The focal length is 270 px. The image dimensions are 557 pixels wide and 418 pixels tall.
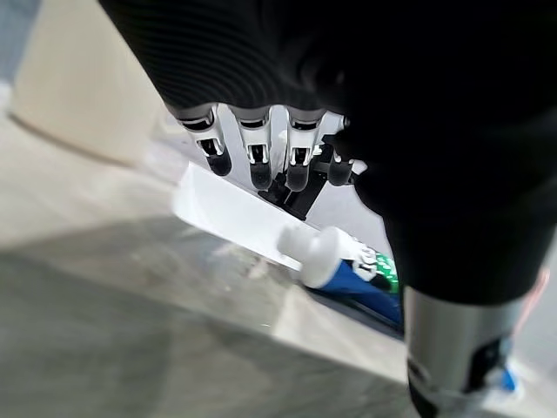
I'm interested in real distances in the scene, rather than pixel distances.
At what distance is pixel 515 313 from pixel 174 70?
0.331 feet

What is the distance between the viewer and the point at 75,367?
0.291ft

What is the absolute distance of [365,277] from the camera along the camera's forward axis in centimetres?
18.9

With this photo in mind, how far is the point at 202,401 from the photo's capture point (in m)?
0.109

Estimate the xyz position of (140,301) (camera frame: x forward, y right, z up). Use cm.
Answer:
(9.8, -5.2, -2.7)

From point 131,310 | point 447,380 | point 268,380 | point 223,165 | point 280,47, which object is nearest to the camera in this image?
point 280,47

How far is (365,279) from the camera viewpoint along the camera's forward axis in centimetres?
18.9

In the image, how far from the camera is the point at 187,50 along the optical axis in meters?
0.066

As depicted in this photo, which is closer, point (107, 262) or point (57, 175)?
point (107, 262)

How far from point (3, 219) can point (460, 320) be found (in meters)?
0.146

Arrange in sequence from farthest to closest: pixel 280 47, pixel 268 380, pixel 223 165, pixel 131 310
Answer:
pixel 223 165, pixel 268 380, pixel 131 310, pixel 280 47

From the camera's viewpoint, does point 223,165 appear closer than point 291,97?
No

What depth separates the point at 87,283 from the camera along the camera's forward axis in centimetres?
9.3

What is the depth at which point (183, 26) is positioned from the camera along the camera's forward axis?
60 mm

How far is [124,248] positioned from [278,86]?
0.314 ft

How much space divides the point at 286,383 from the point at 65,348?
0.088 metres

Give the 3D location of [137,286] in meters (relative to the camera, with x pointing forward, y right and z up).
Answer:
(0.105, -0.057, -0.023)

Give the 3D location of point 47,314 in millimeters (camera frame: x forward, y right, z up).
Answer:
(87, -76, -28)

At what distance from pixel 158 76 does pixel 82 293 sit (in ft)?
0.246

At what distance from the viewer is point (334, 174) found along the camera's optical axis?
177 millimetres

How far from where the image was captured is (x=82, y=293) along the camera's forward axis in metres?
0.092

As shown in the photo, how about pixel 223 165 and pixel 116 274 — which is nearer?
pixel 116 274

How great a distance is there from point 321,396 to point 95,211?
0.481 ft
